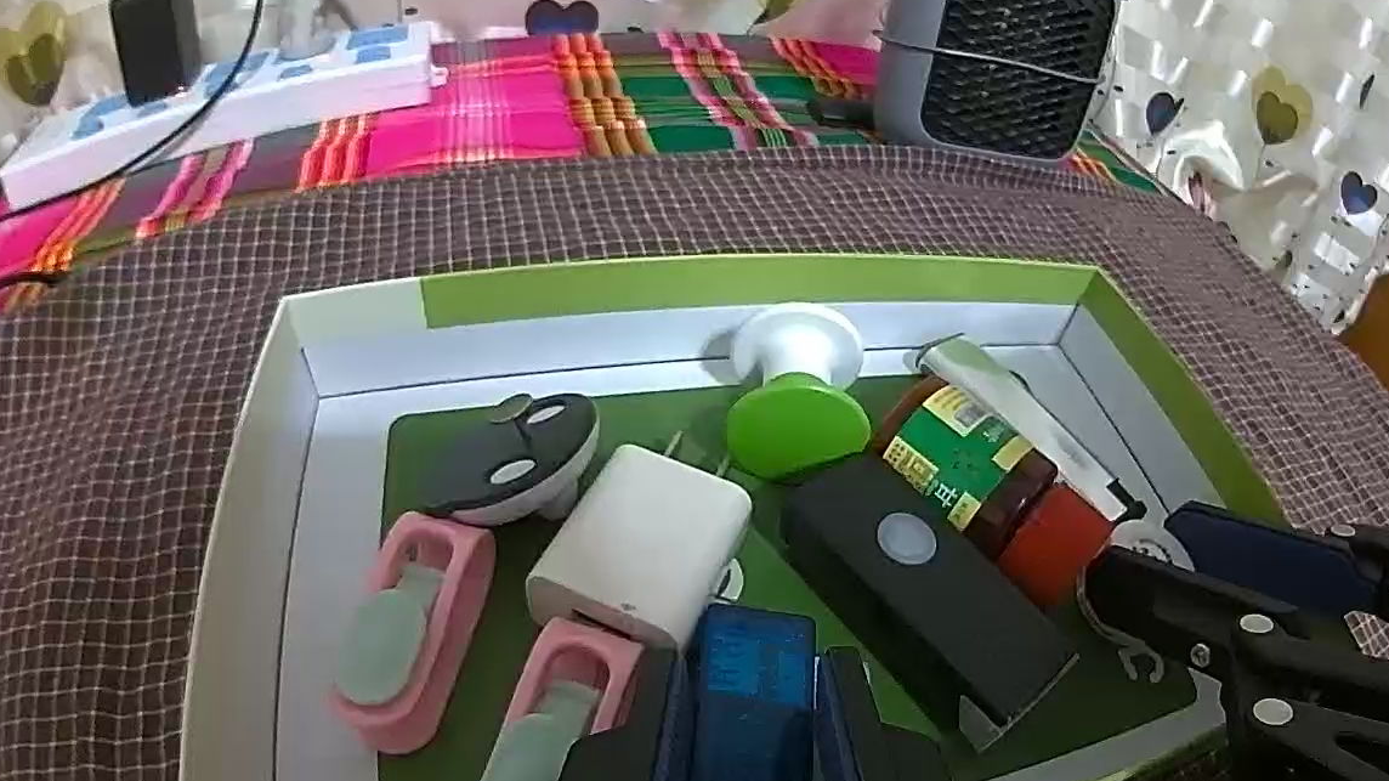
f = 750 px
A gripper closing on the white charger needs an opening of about 3 cm.
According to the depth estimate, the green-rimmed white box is 18 cm from the camera.
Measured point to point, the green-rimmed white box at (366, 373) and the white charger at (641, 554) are 10 cm apart.
